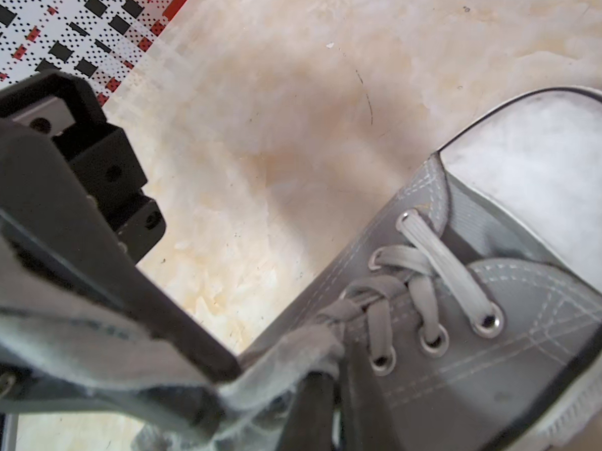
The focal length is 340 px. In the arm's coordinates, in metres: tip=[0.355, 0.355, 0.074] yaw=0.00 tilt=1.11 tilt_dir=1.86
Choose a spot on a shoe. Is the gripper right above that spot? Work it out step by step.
Shoe: pixel (497, 286)
Going straight down, the gripper lands at: (334, 370)
Offset right in the picture ≈ 0.045 m
Offset up in the picture ≈ 0.021 m
Picture right, in the arm's axes = (cos(yaw), sin(yaw)) = (cos(0.00), sin(0.00)) = (1.000, 0.000)
Picture up, in the arm's axes = (-sin(yaw), cos(yaw)) = (0.000, 1.000)
Move = offset right × picture right + offset up × picture up = 0.045 × (1.000, 0.000) + 0.021 × (0.000, 1.000) = (0.045, 0.021) m
New position = tip + move = (0.355, 0.355) + (0.045, 0.021) = (0.400, 0.376) m
Distance to move = √(0.045² + 0.021²) = 0.050 m
Lined up (within 0.02 m)? 0.050 ≥ 0.02, so no
